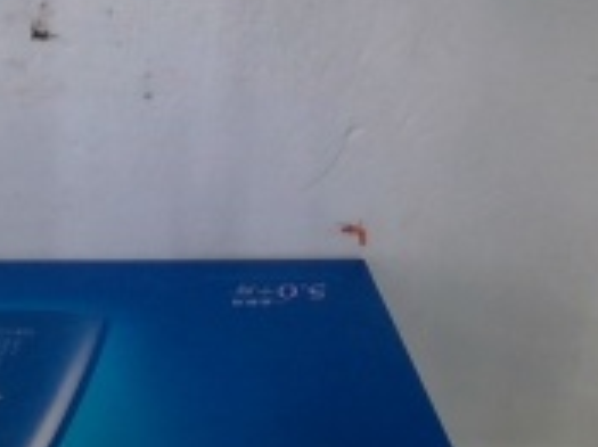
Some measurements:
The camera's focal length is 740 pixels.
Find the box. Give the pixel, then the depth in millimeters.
(162, 431), 181 millimeters
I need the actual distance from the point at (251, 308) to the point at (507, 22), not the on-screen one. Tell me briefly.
approx 134 millimeters
